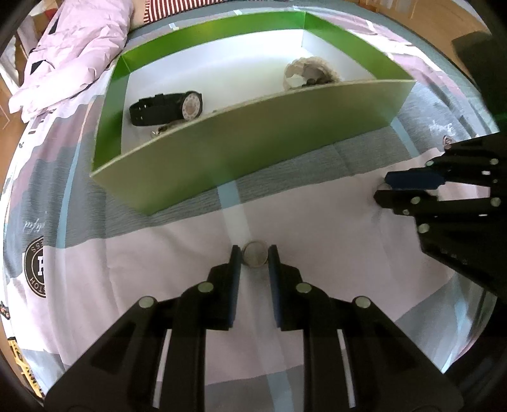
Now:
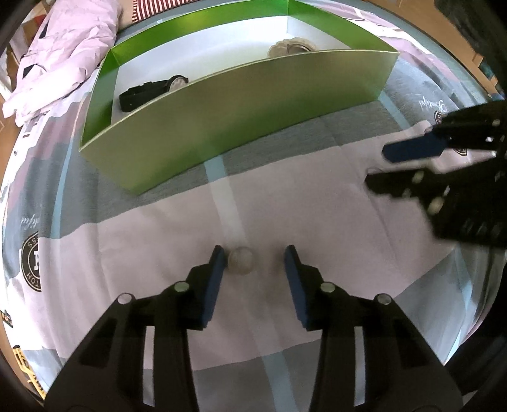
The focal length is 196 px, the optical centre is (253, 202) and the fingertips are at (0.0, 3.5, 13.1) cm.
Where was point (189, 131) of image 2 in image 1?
[203, 159]
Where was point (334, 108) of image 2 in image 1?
[348, 134]
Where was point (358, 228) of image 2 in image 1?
[364, 257]
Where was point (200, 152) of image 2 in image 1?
[213, 178]
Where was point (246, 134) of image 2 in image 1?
[261, 161]
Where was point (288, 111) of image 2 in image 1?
[304, 139]
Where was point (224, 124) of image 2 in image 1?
[241, 152]
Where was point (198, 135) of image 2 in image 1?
[212, 163]
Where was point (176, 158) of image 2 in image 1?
[190, 183]
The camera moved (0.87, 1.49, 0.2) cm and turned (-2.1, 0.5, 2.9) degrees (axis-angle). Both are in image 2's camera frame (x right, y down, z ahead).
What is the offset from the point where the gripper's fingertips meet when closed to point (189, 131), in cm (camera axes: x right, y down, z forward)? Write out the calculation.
Match in image 1: (203, 159)
Lens distortion: too large to triangulate
Depth by eye ≈ 11.5 cm
Right of the camera ≈ -4.1 cm
Down from the camera ≈ -4.6 cm
From the fingertips = (right, down, depth) - fingertips = (-4.1, -4.6, 11.5) - (0.0, 3.5, 13.1) = (-4.1, -8.1, -1.6) cm
If I closed now, would that point be between the fingertips? no
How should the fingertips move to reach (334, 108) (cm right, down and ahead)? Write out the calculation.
Match in image 1: (348, 134)
Lens distortion: too large to triangulate
Depth by eye ≈ 16.1 cm
Right of the camera ≈ 7.8 cm
Down from the camera ≈ -9.0 cm
From the fingertips = (right, down, depth) - fingertips = (7.8, -9.0, 16.1) - (0.0, 3.5, 13.1) = (7.8, -12.5, 3.0) cm
If I closed now, would that point be between the fingertips? no
